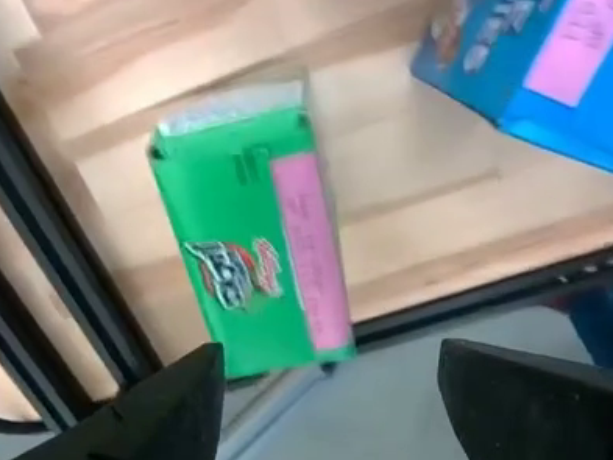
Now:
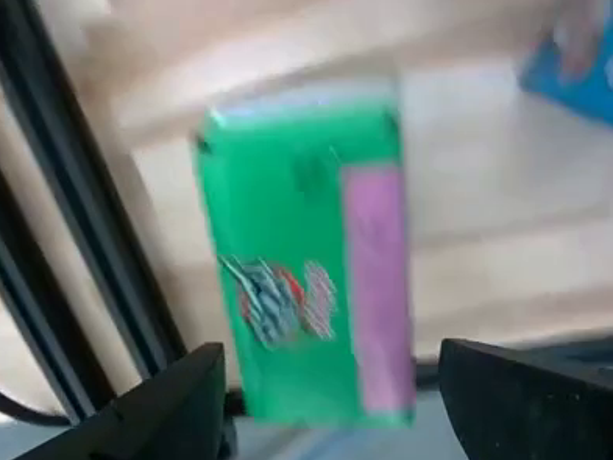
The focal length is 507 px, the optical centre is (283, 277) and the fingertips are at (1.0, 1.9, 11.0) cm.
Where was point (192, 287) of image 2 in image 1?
[146, 282]
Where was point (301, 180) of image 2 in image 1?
[240, 173]
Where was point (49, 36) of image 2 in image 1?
out of view
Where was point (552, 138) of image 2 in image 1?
[439, 119]
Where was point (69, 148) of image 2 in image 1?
[16, 168]
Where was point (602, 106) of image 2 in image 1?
[462, 93]
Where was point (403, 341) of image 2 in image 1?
[339, 290]
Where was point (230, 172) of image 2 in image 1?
[181, 173]
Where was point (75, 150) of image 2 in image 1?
[22, 169]
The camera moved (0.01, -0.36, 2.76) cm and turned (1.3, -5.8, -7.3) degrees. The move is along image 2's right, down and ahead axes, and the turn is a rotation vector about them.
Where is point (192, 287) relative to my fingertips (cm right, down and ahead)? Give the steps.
Same point in image 1: (146, 282)
Lens distortion: small
Corrected for the turn = (146, 282) rotated by (-1.3, 5.8, 7.3) degrees = (199, 279)
Shift in y = 279 - 287 = -8 px, too small to triangulate
Depth by eye ≈ 26.1 cm
Right of the camera = (x - centre x) · depth / focal length = (192 - 283) · 26.1 / 507 = -4.7 cm
Down from the camera = (y - centre y) · depth / focal length = (287 - 277) · 26.1 / 507 = 0.5 cm
From the fingertips = (right, down, depth) - fingertips = (-4.7, 0.5, 26.1) - (1.0, 1.9, 11.0) = (-5.7, -1.4, 15.1) cm
Would the fingertips close on that exact spot? no
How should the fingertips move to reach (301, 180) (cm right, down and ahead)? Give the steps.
Same point in image 1: (240, 173)
Lens distortion: small
Corrected for the turn = (240, 173) rotated by (-1.3, 5.8, 7.3) degrees = (304, 184)
Shift in y = 184 - 180 = 4 px, too small to triangulate
Depth by eye ≈ 10.2 cm
Right of the camera = (x - centre x) · depth / focal length = (301 - 283) · 10.2 / 507 = 0.4 cm
Down from the camera = (y - centre y) · depth / focal length = (180 - 277) · 10.2 / 507 = -2.0 cm
From the fingertips = (right, down, depth) - fingertips = (0.4, -2.0, 10.2) - (1.0, 1.9, 11.0) = (-0.6, -3.9, -0.8) cm
Would the fingertips close on that exact spot? no
